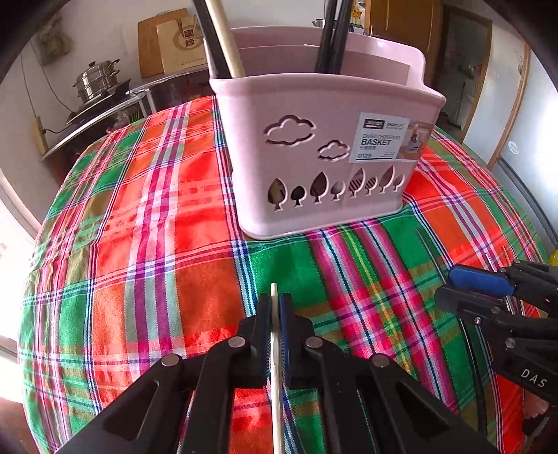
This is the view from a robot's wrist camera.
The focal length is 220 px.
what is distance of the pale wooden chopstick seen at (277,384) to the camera 3.8 inches.
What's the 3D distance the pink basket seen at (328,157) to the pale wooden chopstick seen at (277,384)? 5.0 inches.
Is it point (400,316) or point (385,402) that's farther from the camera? Point (400,316).
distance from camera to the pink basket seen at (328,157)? 4.5 inches.
